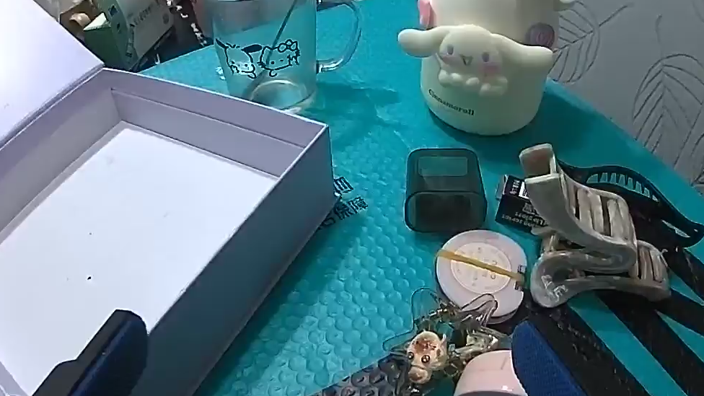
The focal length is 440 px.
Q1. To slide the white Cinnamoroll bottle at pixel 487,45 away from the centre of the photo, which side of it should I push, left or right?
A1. left

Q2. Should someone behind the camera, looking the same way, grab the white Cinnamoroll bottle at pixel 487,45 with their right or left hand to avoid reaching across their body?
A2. right

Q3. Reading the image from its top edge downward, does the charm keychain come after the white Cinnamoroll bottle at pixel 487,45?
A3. yes

